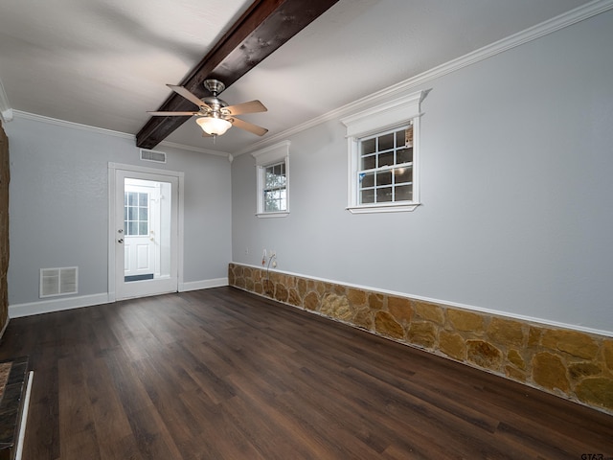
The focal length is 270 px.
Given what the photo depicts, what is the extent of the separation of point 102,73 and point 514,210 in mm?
3808

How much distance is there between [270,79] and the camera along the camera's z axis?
262 centimetres

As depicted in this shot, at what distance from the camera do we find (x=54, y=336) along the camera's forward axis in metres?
2.85

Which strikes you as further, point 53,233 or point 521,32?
point 53,233

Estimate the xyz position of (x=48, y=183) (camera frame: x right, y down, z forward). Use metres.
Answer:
(-3.53, -0.64, 3.66)

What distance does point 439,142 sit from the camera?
2531mm

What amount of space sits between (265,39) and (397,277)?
2400 mm

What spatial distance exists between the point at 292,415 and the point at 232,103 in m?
3.07

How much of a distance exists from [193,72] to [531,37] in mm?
2735

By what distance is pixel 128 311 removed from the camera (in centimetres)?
370

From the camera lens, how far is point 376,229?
301 cm

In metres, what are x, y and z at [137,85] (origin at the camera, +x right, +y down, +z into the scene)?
(-1.73, -1.47, 2.74)

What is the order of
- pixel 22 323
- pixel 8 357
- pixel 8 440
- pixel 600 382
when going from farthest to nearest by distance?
pixel 22 323
pixel 8 357
pixel 600 382
pixel 8 440

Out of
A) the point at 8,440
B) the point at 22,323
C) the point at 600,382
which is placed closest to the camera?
the point at 8,440

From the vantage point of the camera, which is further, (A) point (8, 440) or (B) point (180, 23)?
(B) point (180, 23)

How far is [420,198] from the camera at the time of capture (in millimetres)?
2641

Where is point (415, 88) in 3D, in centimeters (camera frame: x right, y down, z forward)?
(109, -141, 268)

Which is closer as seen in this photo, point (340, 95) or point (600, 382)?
point (600, 382)

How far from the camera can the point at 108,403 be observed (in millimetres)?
1773

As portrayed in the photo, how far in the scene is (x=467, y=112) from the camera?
7.74ft

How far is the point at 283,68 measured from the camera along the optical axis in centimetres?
245

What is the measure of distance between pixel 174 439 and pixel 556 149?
3112mm

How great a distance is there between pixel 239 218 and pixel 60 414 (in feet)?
12.5
